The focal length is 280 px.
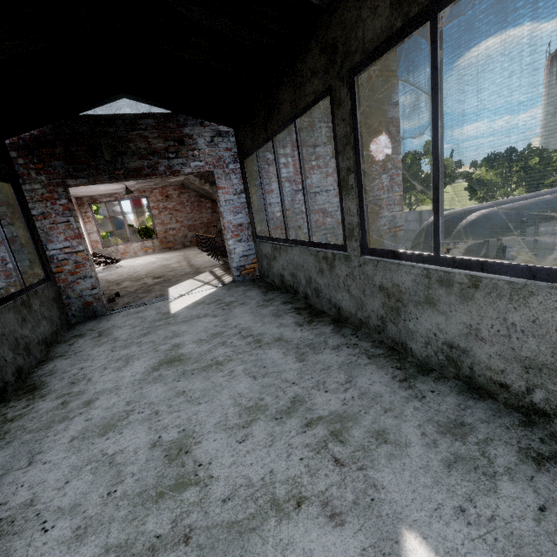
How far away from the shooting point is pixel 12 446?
6.66 feet

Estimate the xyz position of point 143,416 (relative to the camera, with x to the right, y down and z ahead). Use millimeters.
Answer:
(-1036, 1056, 2133)

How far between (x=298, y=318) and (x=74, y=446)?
2383mm

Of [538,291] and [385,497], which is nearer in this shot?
[385,497]

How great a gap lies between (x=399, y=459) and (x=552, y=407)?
85 cm

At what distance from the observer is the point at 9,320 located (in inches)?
121

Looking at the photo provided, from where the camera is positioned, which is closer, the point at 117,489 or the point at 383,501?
the point at 383,501

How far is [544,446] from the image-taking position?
1.42 meters

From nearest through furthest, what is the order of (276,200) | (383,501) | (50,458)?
(383,501) < (50,458) < (276,200)

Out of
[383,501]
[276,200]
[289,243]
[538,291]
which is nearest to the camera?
[383,501]

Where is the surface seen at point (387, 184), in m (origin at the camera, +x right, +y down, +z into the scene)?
(2.66, -2.30, 6.79)

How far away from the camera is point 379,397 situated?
1.94 m

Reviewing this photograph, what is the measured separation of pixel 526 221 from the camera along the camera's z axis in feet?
17.1

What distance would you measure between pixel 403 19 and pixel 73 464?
137 inches

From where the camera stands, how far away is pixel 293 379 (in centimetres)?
230

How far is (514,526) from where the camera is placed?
112cm

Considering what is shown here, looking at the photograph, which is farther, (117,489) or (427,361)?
(427,361)

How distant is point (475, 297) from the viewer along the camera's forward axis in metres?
1.71

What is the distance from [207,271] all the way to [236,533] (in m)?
6.59

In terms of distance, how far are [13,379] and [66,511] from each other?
2174 mm

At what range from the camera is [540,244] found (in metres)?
17.7

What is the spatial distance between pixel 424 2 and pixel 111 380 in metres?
3.74

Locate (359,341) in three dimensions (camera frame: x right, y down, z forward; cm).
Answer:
(79, 61, 271)
